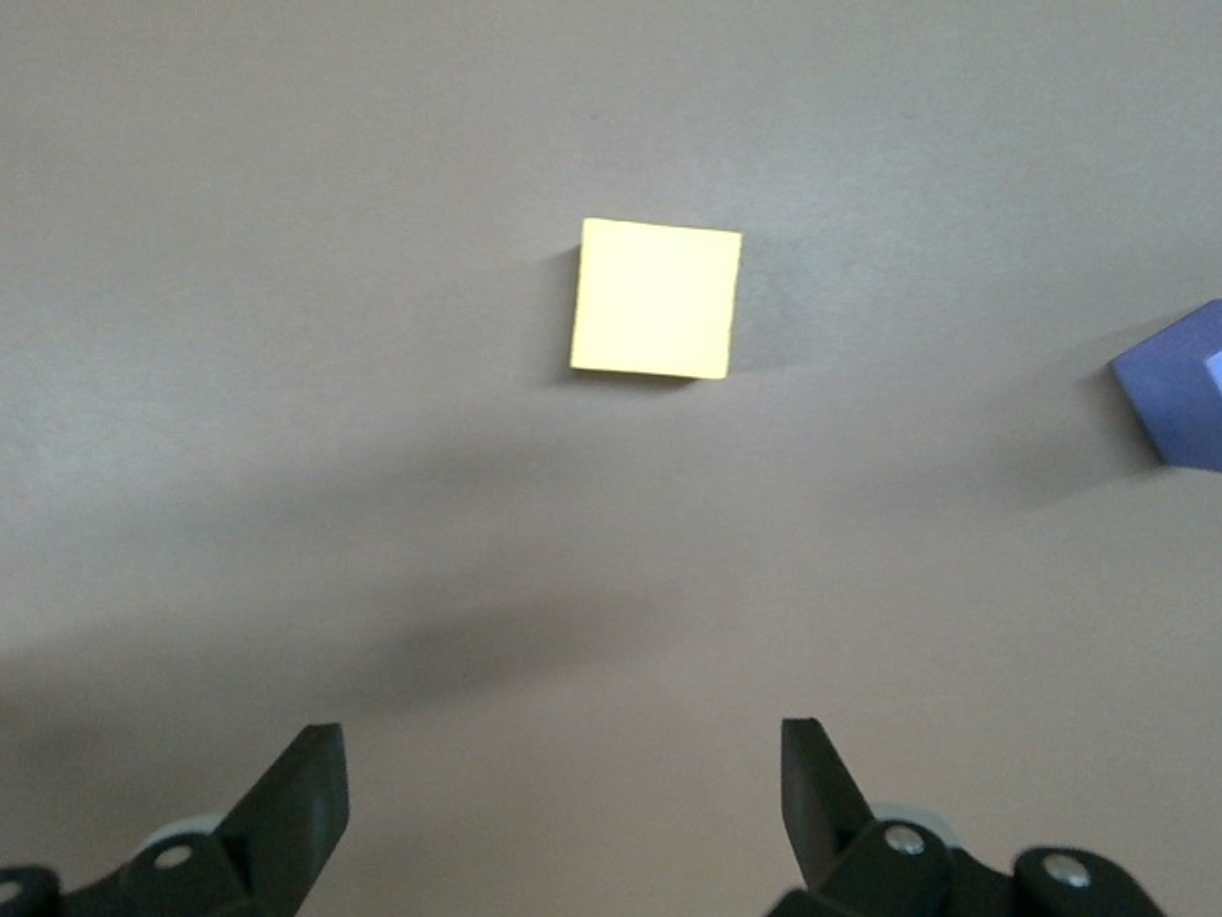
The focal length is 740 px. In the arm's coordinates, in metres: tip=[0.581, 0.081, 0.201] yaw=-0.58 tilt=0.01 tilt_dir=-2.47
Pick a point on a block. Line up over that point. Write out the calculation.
Block: at (655, 287)
Spot straight below the gripper: (591, 530)
Offset right in the picture ≈ 0.029 m
Offset up in the picture ≈ 0.111 m
Picture right, in the arm's axes = (cos(yaw), sin(yaw)) = (cos(-0.58), sin(-0.58)) = (0.836, -0.548)
Picture up, in the arm's axes = (-sin(yaw), cos(yaw)) = (0.548, 0.836)
Move = offset right × picture right + offset up × picture up = 0.029 × (0.836, -0.548) + 0.111 × (0.548, 0.836) = (0.085, 0.077) m
Goal = tip + move = (0.581, 0.081) + (0.085, 0.077) = (0.666, 0.158) m
Length of the move = √(0.085² + 0.077²) = 0.115 m
Lined up before moving (within 0.02 m)? 0.115 ≥ 0.02, so no
